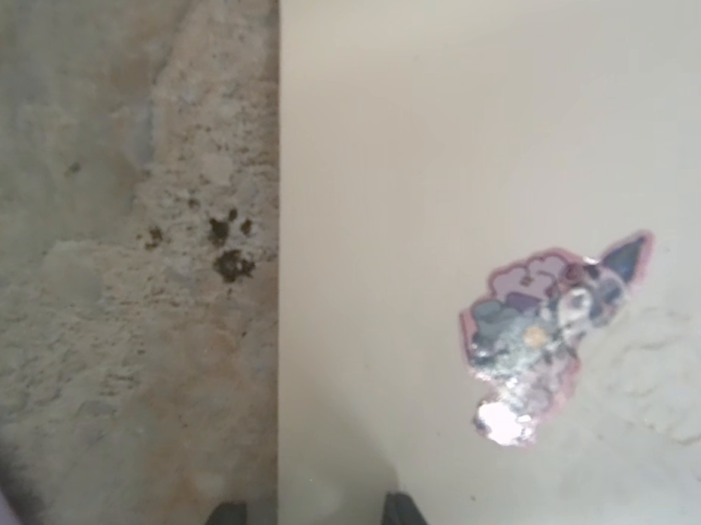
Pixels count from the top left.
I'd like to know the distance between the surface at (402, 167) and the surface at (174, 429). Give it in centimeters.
5.9 centimeters.
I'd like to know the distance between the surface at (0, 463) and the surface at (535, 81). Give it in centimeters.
11.0 centimeters.
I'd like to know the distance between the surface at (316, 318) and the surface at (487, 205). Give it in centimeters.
3.3 centimeters.
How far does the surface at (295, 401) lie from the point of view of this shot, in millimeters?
90 millimeters.
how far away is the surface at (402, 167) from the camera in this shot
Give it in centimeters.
8.1 centimeters.
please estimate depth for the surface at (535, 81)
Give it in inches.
3.1 inches.
